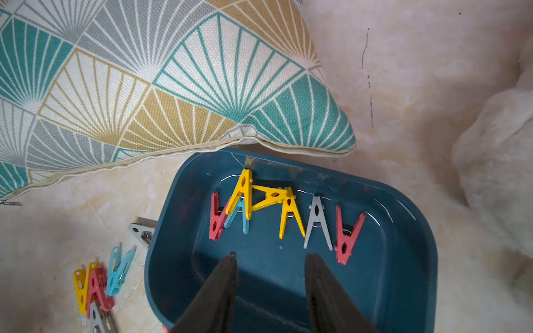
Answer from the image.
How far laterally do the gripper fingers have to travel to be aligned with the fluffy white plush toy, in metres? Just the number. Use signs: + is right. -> 0.159
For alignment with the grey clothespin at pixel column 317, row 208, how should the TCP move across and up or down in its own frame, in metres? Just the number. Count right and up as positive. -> [0.056, -0.054]
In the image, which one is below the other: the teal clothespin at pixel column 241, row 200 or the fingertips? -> the fingertips
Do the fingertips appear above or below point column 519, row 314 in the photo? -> above
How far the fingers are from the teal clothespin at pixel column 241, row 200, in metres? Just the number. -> 0.148
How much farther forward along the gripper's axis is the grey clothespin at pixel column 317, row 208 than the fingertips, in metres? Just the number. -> 0.112
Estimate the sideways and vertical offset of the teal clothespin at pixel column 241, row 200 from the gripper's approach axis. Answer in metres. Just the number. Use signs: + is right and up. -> [-0.036, -0.058]
